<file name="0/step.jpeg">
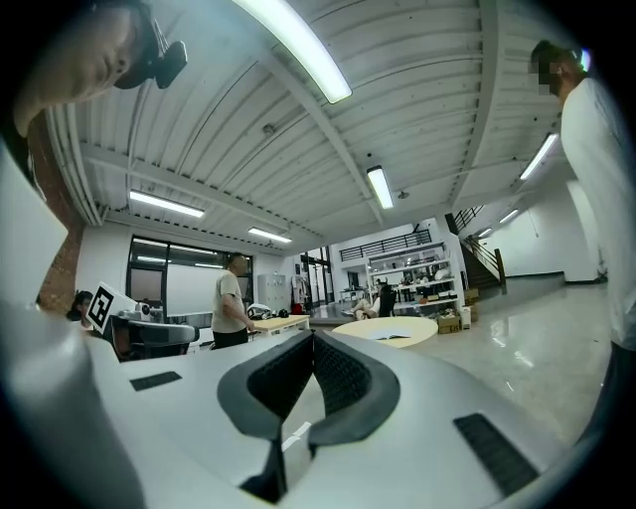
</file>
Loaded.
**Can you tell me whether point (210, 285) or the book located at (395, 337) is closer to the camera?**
The book located at (395, 337).

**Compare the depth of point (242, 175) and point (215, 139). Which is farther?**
Point (242, 175).

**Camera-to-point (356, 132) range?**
1.41 meters.

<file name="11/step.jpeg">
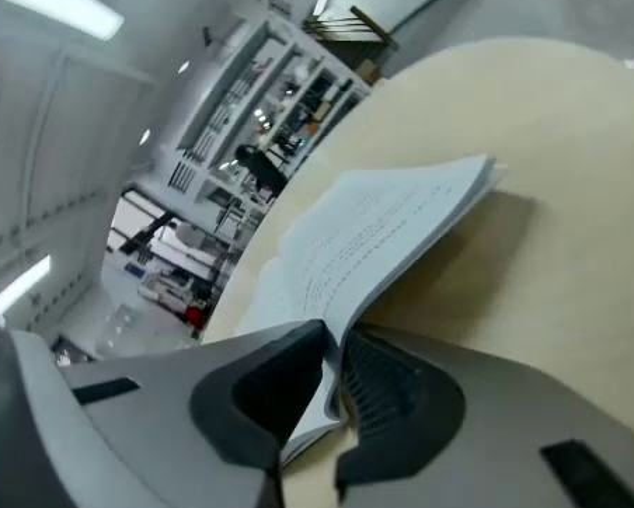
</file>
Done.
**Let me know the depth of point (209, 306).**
4.39 meters.

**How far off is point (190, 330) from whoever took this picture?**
3.77 meters.

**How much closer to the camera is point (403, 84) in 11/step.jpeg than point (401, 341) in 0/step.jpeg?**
0.60 meters.

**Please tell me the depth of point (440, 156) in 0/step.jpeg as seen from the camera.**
1.64 meters.

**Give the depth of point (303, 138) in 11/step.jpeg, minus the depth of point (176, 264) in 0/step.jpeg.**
-0.66 meters.

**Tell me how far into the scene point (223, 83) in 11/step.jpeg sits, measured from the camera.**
1.83 meters.

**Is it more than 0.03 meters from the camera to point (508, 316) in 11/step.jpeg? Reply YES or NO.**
YES.

